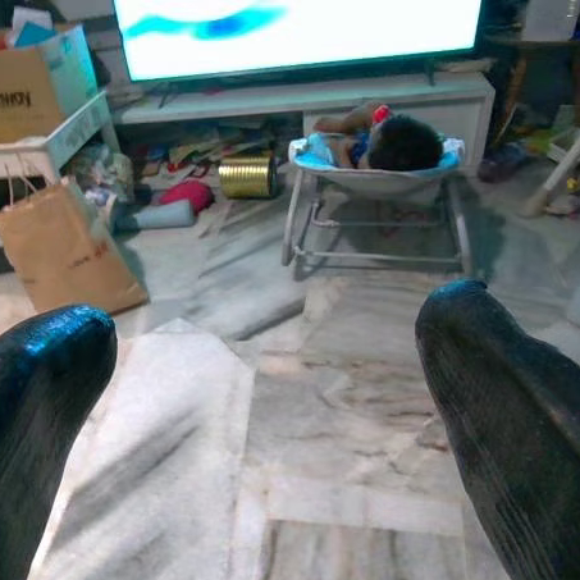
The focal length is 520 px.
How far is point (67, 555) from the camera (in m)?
0.901
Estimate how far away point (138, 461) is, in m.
1.025
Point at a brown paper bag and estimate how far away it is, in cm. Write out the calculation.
Location: (67, 261)
Endpoints: (23, 283), (109, 235)
Apparent span = √((109 − 23)² + (283 − 235)²) = 98 px
Physical span ≈ 25.3 cm
Distance from the camera = focal length × physical span / apparent span = 520 × 25.3 / 98 = 134.2 cm
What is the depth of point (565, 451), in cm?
6.2
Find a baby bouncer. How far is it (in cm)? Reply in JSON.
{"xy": [421, 188], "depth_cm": 114.5}
